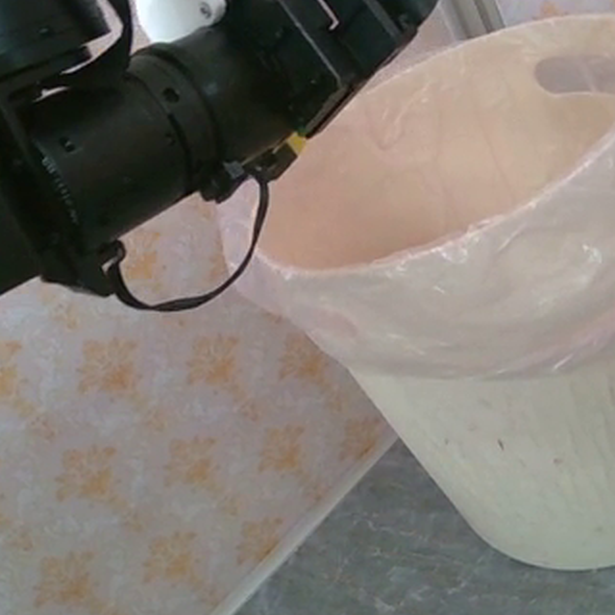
* **L/R of the lined cream bin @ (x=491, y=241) w.r.t. gripper:** Right
* **distance camera to the lined cream bin:** 13 inches
